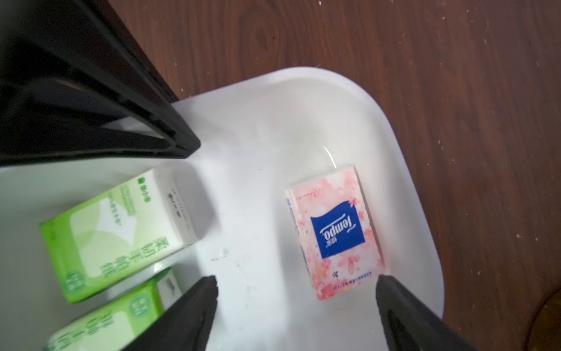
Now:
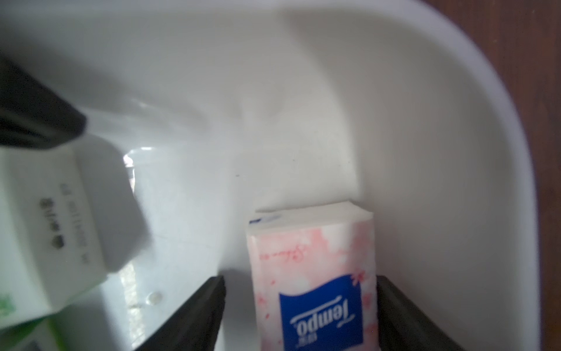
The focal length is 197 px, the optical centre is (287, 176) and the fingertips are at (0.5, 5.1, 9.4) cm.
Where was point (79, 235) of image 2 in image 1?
[183, 214]
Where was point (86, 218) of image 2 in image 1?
[184, 207]
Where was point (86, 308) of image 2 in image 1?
[187, 264]
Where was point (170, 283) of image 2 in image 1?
[232, 242]
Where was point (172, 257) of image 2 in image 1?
[233, 226]
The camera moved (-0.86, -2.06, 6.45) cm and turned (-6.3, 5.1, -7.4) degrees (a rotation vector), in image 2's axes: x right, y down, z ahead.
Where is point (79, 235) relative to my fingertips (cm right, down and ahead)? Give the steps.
Match in image 1: (183, 214)
Lens distortion: small
With the camera's turn undone = (183, 214) rotated by (6.3, -5.1, 7.4) degrees = (158, 178)
Parallax in x = 158 - 79 = 79 px
Pixels from centre = 158 - 287 = -129 px
Depth = (focal length × move right - pixels from centre × move ahead) / parallax = (197 × (-0.86) - (-129) × 6.45) / 79 = (-169.42 - (-832.05)) / 79 = 662.63 / 79 = 8.4 cm
Right of the camera = (x - centre x) × depth / focal length = (79 - 287) × 8.4 / 197 = -8.9 cm
Down from the camera = (y - centre y) × depth / focal length = (235 - 176) × 8.4 / 197 = 2.5 cm
From the fingertips = (right, down, depth) - fingertips = (-8.9, 2.5, 8.4) - (0.5, 5.1, 9.4) = (-9.4, -2.6, -1.0) cm
Between the fingers? no
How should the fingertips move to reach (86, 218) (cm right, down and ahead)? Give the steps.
Match in image 1: (184, 207)
Lens distortion: small
With the camera's turn undone = (184, 207) rotated by (6.3, -5.1, 7.4) degrees = (160, 171)
Parallax in x = 160 - 86 = 74 px
Pixels from centre = 160 - 287 = -127 px
Depth = (focal length × move right - pixels from centre × move ahead) / parallax = (197 × (-0.86) - (-127) × 6.45) / 74 = (-169.42 - (-819.15)) / 74 = 649.73 / 74 = 8.8 cm
Right of the camera = (x - centre x) × depth / focal length = (86 - 287) × 8.8 / 197 = -9.0 cm
Down from the camera = (y - centre y) × depth / focal length = (218 - 176) × 8.8 / 197 = 1.9 cm
From the fingertips = (right, down, depth) - fingertips = (-9.0, 1.9, 8.8) - (0.5, 5.1, 9.4) = (-9.5, -3.2, -0.6) cm
Between the fingers? no
